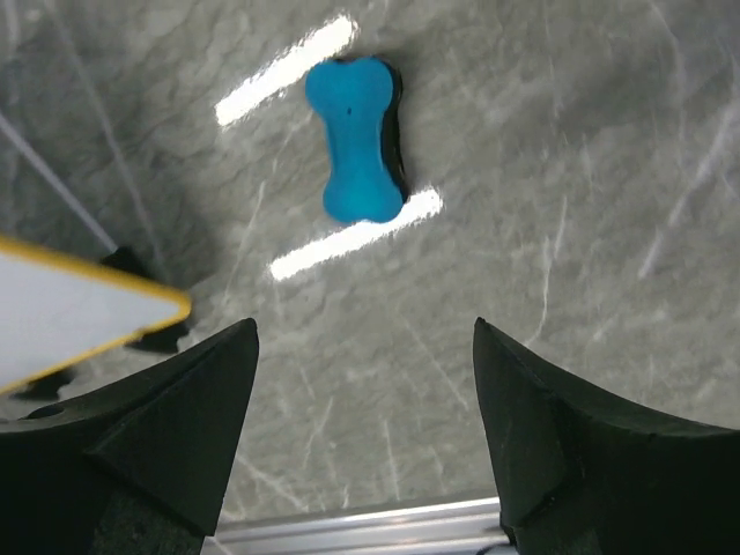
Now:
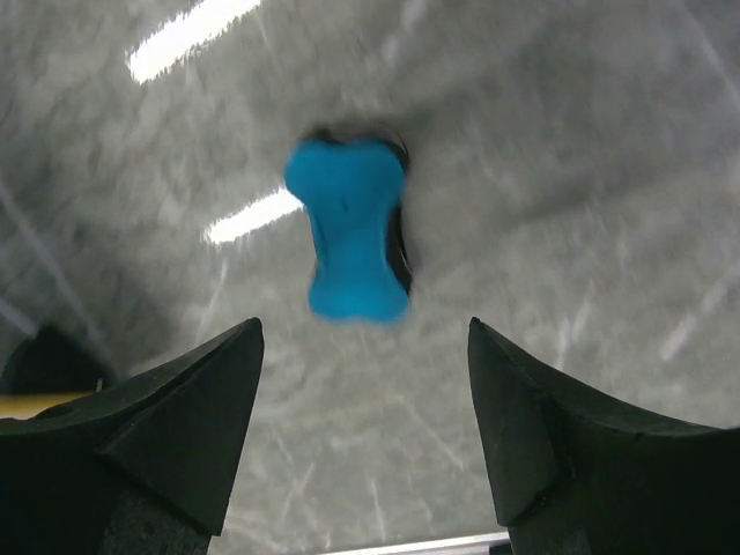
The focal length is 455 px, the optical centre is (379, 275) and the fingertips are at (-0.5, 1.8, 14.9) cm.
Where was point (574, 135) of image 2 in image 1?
[532, 58]
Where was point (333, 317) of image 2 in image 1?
[341, 216]
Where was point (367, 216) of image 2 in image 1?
[367, 123]
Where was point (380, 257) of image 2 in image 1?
[378, 158]
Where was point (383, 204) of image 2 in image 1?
[379, 110]
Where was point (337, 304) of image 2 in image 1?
[345, 207]
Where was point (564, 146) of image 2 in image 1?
[526, 67]
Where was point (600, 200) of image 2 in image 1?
[561, 116]
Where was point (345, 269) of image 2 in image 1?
[351, 173]
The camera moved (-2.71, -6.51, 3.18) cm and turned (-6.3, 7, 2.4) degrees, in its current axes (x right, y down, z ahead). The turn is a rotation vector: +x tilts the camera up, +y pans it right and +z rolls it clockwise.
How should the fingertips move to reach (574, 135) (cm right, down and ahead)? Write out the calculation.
In image 1: (532, 58)
Lens distortion: small
Corrected for the turn = (532, 58) rotated by (6.3, -7, -2.4) degrees = (469, -4)
Disparity in y = -4 - 135 = -139 px
Pixels from centre = -4 - 275 = -279 px
Depth = (focal length * move down - pixels from centre * move ahead) / disparity = (455 * (-6.51) - (-279) * 3.18) / (-139) = (-2962.05 - (-887.22)) / (-139) = -2074.83 / (-139) = 14.9 cm
Right of the camera = (x - centre x) * depth / focal length = (574 - 379) * 14.9 / 455 = 6.4 cm
Down from the camera = (y - centre y) * depth / focal length = (135 - 275) * 14.9 / 455 = -4.6 cm
Offset = (right, down, depth) - fingertips = (6.4, -4.6, 14.9) - (-0.5, 1.8, 14.9) = (6.9, -6.4, 0.0) cm
Would closing now pinch that exact spot? no
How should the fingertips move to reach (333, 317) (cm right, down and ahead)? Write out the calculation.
In image 1: (341, 216)
Lens distortion: small
Corrected for the turn = (341, 216) rotated by (6.3, -7, -2.4) degrees = (279, 165)
Disparity in y = 165 - 317 = -152 px
Pixels from centre = 165 - 275 = -110 px
Depth = (focal length * move down - pixels from centre * move ahead) / disparity = (455 * (-6.51) - (-110) * 3.18) / (-152) = (-2962.05 - (-349.8)) / (-152) = -2612.25 / (-152) = 17.2 cm
Right of the camera = (x - centre x) * depth / focal length = (333 - 379) * 17.2 / 455 = -1.7 cm
Down from the camera = (y - centre y) * depth / focal length = (317 - 275) * 17.2 / 455 = 1.6 cm
Offset = (right, down, depth) - fingertips = (-1.7, 1.6, 17.2) - (-0.5, 1.8, 14.9) = (-1.2, -0.2, 2.3) cm
Would closing now pinch that exact spot? no
